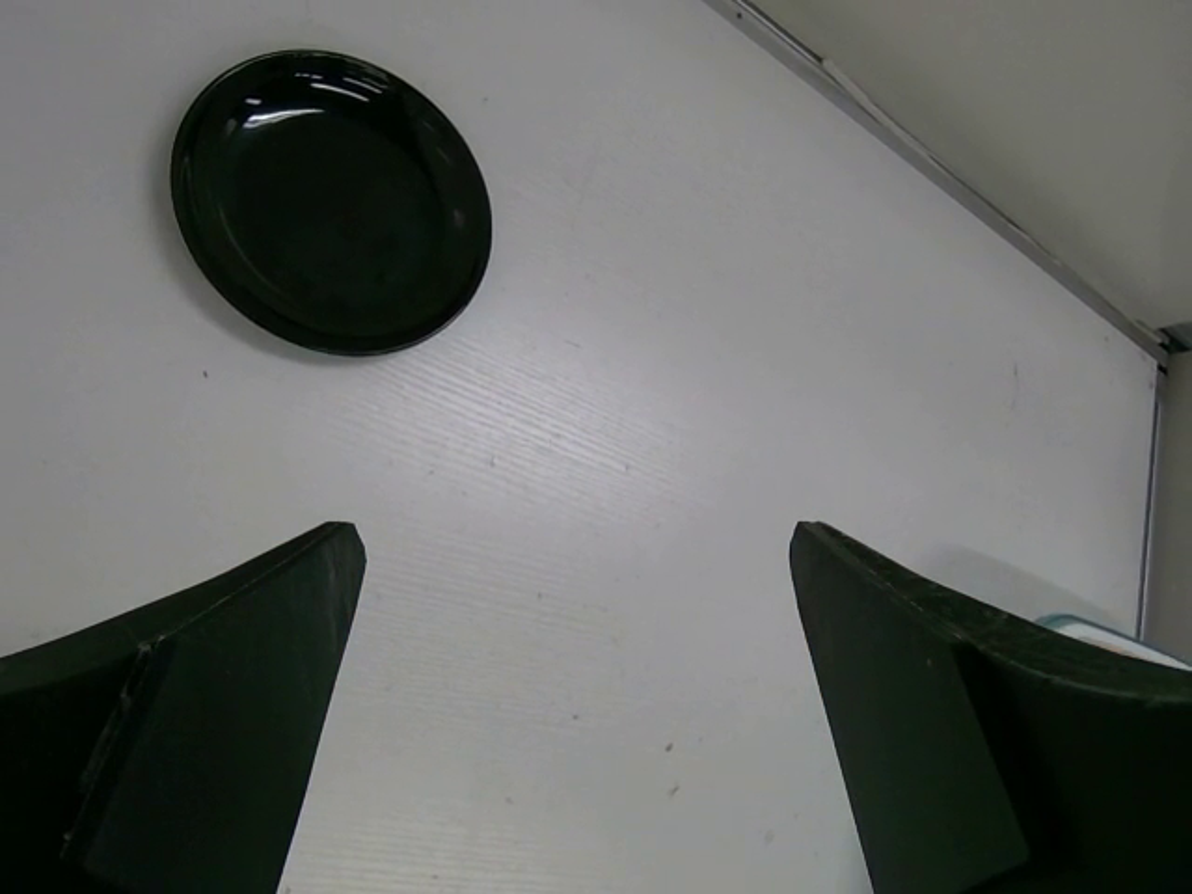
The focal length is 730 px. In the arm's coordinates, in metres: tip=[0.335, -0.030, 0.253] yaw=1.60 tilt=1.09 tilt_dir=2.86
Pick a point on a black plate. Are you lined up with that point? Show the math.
Black plate: at (332, 209)
Where the gripper would land if it went straight down: (341, 542)
Offset right in the image ≈ -0.013 m
Offset up in the image ≈ 0.164 m
Image right, in the arm's axes = (cos(yaw), sin(yaw)) = (cos(1.60), sin(1.60)) = (-0.029, 1.000)
Image up, in the arm's axes = (-sin(yaw), cos(yaw)) = (-1.000, -0.029)
Move = offset right × image right + offset up × image up = -0.013 × (-0.029, 1.000) + 0.164 × (-1.000, -0.029) = (-0.164, -0.018) m
New position = tip + move = (0.335, -0.030) + (-0.164, -0.018) = (0.171, -0.048) m
Length of the move = √((-0.164)² + (-0.018)²) = 0.165 m
Lined up (within 0.02 m)? 0.165 ≥ 0.02, so no
